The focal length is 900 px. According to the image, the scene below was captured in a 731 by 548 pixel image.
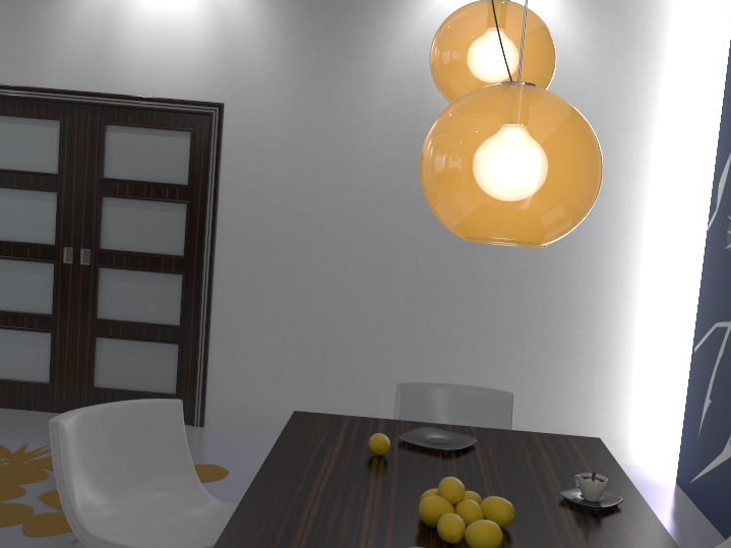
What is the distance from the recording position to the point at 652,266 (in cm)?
557

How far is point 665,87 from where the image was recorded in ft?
18.0

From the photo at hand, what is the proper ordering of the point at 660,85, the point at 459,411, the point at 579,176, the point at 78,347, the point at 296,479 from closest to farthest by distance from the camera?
the point at 579,176 → the point at 296,479 → the point at 459,411 → the point at 660,85 → the point at 78,347

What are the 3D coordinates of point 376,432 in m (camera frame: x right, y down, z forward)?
(0.04, 0.55, 3.09)

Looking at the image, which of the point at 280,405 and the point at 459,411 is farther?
the point at 280,405

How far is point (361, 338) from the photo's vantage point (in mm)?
5731

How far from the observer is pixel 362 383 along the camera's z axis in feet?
18.9

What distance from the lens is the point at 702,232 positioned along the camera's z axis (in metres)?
5.54

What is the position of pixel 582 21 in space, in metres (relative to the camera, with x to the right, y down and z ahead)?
(1.32, -1.53, 5.47)

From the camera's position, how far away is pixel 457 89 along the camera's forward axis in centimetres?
247

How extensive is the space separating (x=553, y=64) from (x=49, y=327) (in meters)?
4.35

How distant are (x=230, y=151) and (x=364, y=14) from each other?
1.18 m

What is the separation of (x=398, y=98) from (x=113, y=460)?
3.21 metres

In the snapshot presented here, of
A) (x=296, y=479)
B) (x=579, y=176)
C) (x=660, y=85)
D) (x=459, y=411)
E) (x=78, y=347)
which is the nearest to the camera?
(x=579, y=176)

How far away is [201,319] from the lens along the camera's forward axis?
5.78m

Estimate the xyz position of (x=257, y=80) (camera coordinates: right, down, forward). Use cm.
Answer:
(-66, -119, 563)

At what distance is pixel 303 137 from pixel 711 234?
8.24 feet

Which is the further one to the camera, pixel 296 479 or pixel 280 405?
pixel 280 405

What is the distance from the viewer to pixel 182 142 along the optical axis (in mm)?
5727

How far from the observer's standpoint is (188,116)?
570 centimetres

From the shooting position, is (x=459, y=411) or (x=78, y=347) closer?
(x=459, y=411)

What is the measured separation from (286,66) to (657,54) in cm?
227

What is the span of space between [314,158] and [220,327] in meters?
1.23
